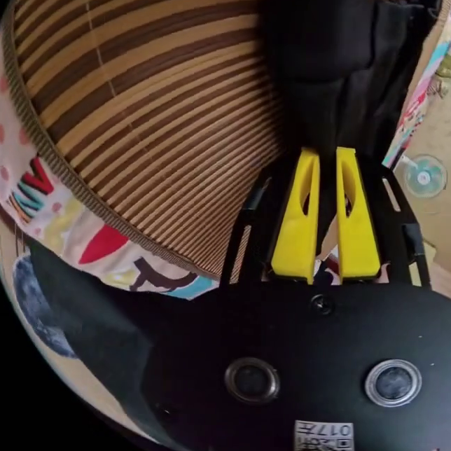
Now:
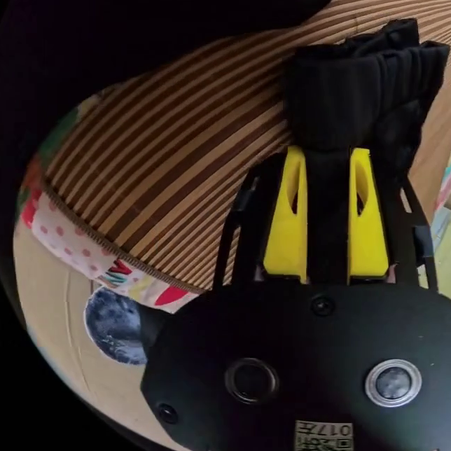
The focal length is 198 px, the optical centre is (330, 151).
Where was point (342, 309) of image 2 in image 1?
on the gripper
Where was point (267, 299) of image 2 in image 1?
on the gripper
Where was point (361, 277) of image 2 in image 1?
on the gripper
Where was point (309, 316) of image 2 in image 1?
on the gripper
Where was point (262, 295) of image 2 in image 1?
on the gripper
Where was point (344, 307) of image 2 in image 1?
on the gripper
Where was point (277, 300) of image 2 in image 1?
on the gripper
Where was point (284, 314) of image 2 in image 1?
on the gripper
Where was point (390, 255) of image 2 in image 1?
on the gripper
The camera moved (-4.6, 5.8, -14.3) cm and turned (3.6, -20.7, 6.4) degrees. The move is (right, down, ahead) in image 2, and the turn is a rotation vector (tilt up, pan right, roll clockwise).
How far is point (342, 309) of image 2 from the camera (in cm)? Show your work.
Match in image 1: it moves with the camera, so can't triangulate
Depth ≈ 4.4 cm
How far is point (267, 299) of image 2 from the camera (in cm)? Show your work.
Match in image 1: it moves with the camera, so can't triangulate
Depth ≈ 4.5 cm
